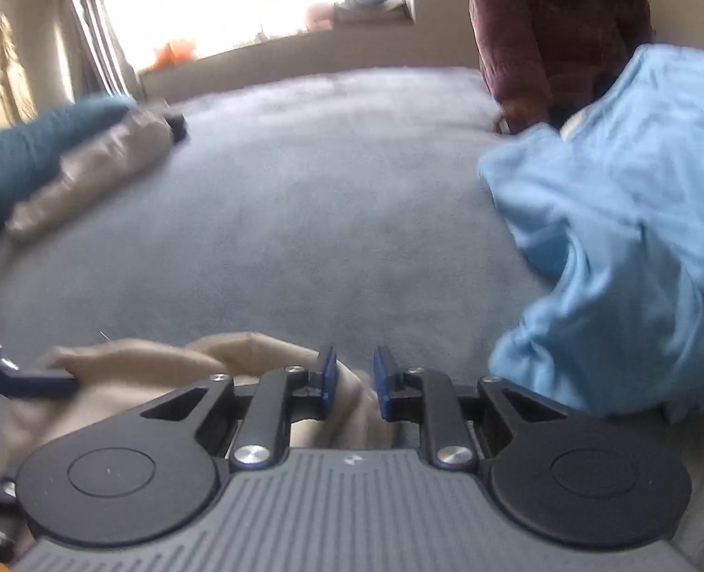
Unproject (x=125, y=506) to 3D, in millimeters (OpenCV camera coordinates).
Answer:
(-36, 35, 37)

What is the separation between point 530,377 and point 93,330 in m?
0.328

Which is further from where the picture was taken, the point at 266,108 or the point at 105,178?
the point at 266,108

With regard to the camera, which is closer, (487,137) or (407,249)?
(407,249)

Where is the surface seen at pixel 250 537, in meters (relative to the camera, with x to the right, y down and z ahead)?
(-0.014, 0.036, 0.038)

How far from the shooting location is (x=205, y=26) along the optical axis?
52.46 inches

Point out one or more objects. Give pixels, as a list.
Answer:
- cream garment (237,357)

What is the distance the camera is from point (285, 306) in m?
0.233

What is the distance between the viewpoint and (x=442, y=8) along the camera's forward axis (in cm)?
110.3

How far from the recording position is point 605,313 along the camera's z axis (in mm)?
145

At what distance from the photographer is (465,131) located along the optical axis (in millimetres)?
434

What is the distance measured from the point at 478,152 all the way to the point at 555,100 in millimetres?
220

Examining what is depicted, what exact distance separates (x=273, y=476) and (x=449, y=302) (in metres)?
0.189

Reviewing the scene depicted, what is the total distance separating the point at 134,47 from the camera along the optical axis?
1.160 meters

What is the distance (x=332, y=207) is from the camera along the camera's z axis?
31.8cm

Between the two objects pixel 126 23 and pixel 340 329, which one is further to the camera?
pixel 126 23

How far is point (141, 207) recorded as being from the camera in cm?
38.0

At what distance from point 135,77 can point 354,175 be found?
1643 mm
